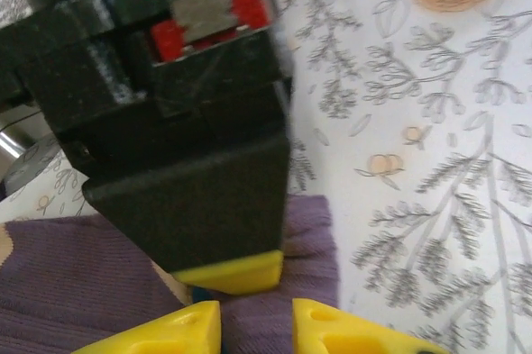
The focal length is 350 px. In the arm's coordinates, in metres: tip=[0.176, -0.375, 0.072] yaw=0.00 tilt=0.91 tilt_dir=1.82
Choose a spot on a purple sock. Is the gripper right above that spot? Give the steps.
Purple sock: pixel (261, 332)
Going straight down, the gripper lands at: (281, 323)
Error right in the image ≈ -0.007 m
Error up in the image ≈ -0.003 m
Image right, in the arm's axes = (cos(yaw), sin(yaw)) = (cos(0.00), sin(0.00)) = (1.000, 0.000)
Image up, in the arm's axes = (-sin(yaw), cos(yaw)) = (0.000, 1.000)
Move = error right · image right + error up · image up = -0.007 · (1.000, 0.000) + (-0.003) · (0.000, 1.000) = (-0.007, -0.003) m
New position = tip + move = (0.176, -0.375) + (-0.007, -0.003) = (0.169, -0.378) m
Distance to move = √((-0.007)² + (-0.003)²) = 0.008 m
Lined up (within 0.02 m)? 0.008 < 0.02, so yes
